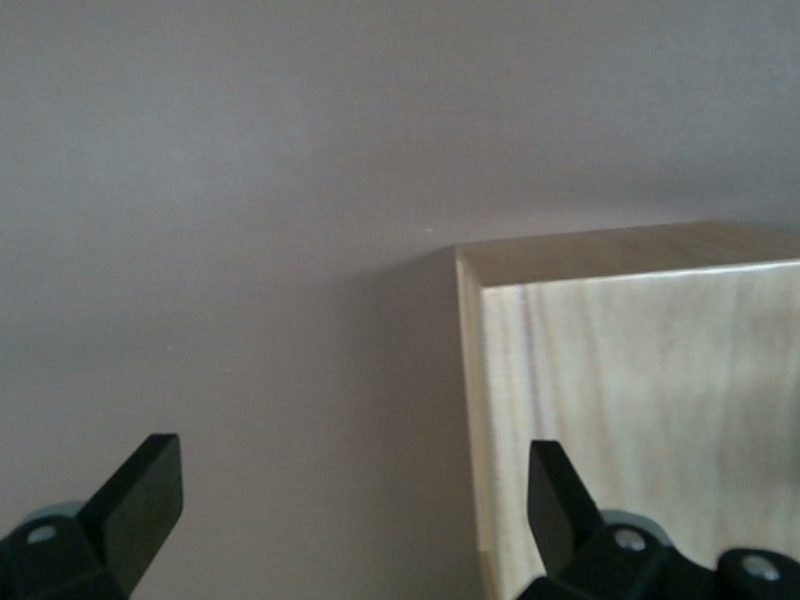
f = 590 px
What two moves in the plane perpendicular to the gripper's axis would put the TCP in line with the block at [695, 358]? right by 21.5 cm / down by 3.1 cm
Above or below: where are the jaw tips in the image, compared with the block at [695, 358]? below
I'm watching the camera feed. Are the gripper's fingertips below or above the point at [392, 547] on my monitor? above
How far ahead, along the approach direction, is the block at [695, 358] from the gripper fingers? 23.2 cm
